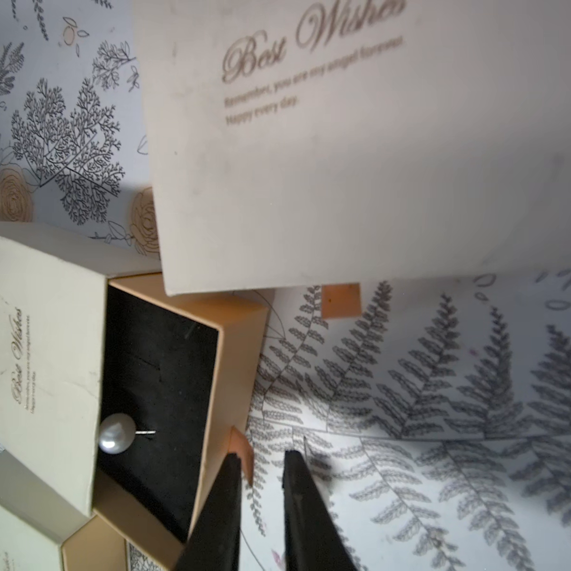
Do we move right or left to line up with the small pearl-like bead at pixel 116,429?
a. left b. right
a.
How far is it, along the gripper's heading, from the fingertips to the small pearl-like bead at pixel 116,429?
2.3 cm
